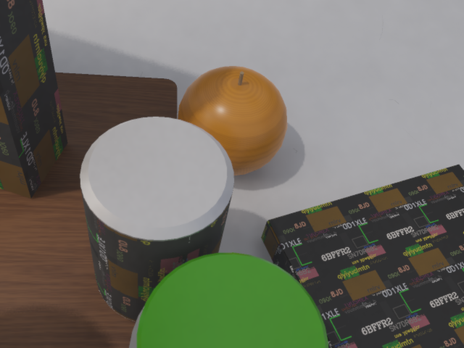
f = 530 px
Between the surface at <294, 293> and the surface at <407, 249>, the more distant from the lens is the surface at <407, 249>.
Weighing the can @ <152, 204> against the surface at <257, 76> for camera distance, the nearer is the can @ <152, 204>.
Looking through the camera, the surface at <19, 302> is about three hundred nineteen millimetres away.
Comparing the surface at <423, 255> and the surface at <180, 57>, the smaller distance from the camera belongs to the surface at <423, 255>.
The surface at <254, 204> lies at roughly three hundred eighty-five millimetres from the camera.
